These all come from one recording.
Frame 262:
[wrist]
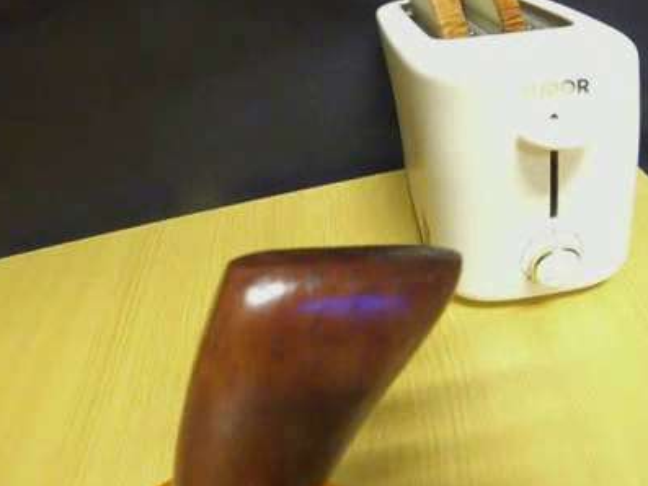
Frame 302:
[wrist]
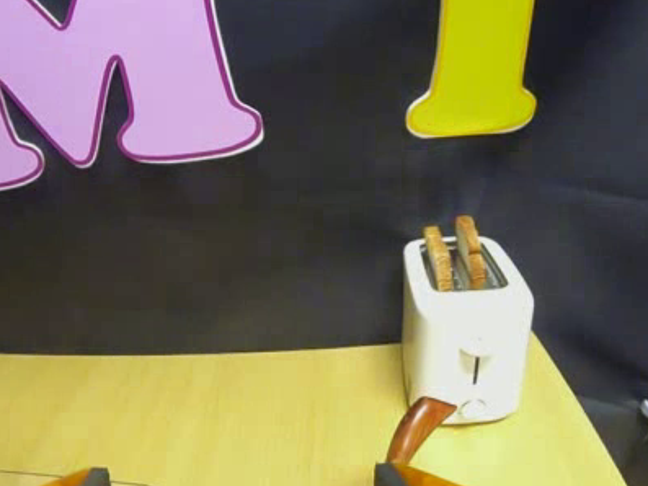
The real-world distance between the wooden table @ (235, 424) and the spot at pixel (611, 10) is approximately seventy-one centimetres.
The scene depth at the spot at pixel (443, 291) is fifty-four centimetres.
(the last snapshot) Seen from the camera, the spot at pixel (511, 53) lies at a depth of fifty-two centimetres.
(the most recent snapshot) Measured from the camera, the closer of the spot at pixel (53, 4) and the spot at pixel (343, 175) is the spot at pixel (53, 4).
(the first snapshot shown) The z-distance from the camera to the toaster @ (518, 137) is twenty-two centimetres.
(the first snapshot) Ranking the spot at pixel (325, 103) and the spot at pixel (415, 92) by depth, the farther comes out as the spot at pixel (325, 103).
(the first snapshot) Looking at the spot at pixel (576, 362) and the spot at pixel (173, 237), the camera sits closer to the spot at pixel (576, 362).
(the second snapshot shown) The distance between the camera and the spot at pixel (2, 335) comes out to sixty-seven centimetres.
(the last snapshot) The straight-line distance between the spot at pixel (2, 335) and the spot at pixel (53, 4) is fifty-five centimetres.
